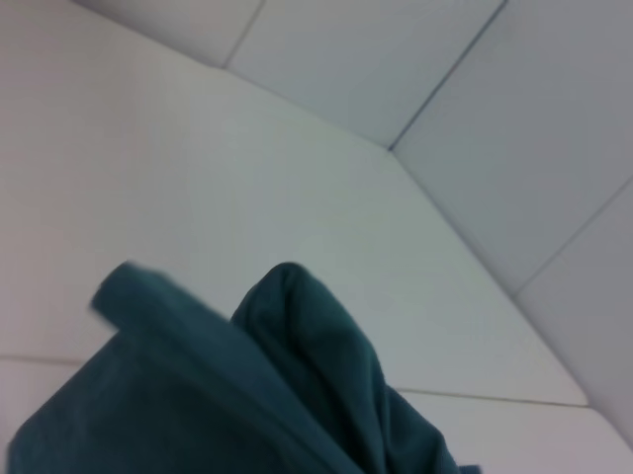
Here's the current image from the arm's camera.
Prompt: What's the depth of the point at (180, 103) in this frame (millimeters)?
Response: 738 millimeters

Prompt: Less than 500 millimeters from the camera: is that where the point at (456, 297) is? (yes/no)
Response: No

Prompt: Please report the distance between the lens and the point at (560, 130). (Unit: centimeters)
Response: 93.1 centimeters

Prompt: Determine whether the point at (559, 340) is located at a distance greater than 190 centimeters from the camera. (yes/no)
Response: No

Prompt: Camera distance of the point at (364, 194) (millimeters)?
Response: 892 millimeters

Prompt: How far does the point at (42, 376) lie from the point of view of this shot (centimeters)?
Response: 32.9 centimeters

